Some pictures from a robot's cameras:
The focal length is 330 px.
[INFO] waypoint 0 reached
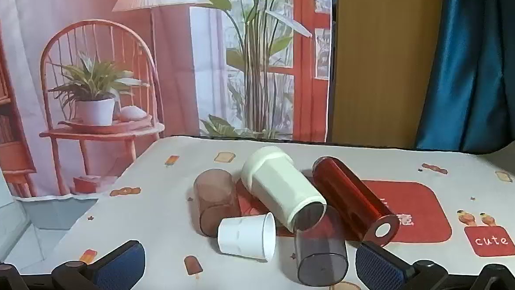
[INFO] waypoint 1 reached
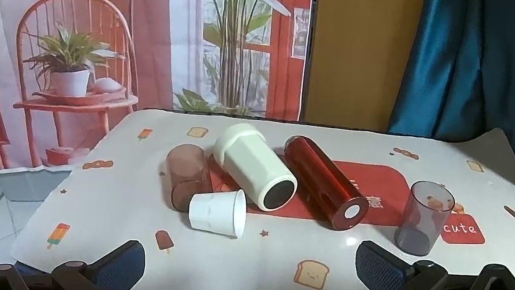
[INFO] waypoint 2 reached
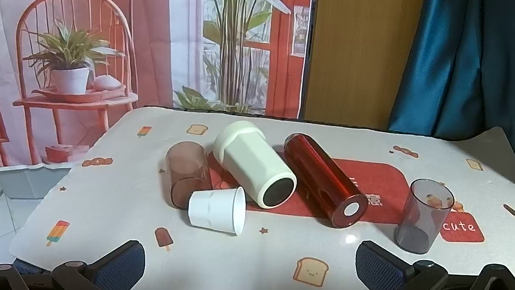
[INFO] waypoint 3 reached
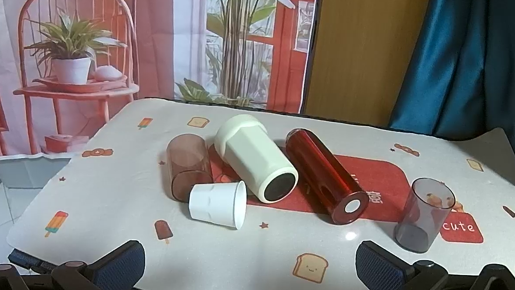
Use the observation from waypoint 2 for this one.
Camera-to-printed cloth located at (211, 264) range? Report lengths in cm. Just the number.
40.3
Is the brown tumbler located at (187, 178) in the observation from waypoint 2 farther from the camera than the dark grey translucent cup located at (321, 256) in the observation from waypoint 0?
yes
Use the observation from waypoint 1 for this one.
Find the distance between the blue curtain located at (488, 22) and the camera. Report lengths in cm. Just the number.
49.3
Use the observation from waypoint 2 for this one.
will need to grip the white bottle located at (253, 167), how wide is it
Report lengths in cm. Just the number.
7.3
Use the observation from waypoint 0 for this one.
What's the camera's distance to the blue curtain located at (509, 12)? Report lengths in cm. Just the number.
44.4
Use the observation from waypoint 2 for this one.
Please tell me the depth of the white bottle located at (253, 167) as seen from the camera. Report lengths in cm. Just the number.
47.8
